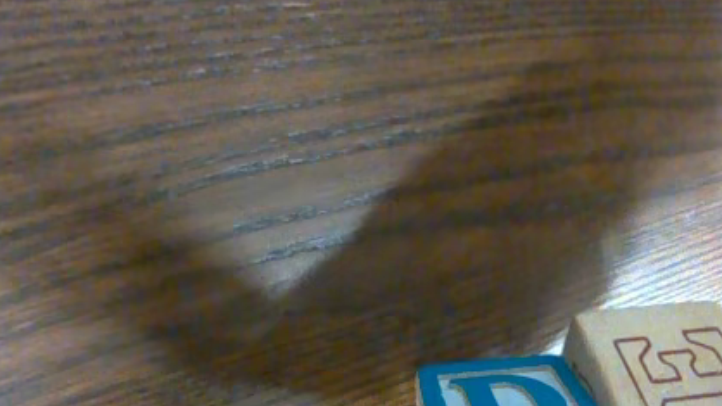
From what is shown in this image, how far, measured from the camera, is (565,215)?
0.390ft

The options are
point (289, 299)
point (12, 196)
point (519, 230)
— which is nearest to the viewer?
point (12, 196)

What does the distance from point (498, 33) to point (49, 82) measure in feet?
0.233

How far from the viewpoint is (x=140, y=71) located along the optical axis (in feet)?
0.252

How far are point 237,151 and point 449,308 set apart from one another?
52 mm

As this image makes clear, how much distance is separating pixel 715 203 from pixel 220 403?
0.135 m

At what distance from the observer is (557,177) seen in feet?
0.379

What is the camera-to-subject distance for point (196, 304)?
3.38 inches

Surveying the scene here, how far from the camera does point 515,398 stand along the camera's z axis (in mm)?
89

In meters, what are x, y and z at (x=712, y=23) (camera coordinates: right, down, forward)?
(0.083, -0.042, 0.129)

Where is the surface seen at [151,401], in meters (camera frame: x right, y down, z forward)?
(-0.032, 0.030, 0.086)

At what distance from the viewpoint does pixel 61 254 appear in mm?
76

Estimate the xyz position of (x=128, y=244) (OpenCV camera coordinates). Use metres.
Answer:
(-0.032, 0.006, 0.080)

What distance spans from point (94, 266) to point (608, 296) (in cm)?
11.2

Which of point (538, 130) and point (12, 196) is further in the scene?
point (538, 130)

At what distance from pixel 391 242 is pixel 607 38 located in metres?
0.063

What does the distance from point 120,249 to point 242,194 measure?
0.73 inches

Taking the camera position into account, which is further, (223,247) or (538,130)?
(538,130)

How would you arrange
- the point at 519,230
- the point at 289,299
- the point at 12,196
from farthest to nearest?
the point at 519,230
the point at 289,299
the point at 12,196

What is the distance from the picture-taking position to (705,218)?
0.474 feet

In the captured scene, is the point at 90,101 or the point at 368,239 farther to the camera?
the point at 368,239

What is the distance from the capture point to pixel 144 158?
7.9cm

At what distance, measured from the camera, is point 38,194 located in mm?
74
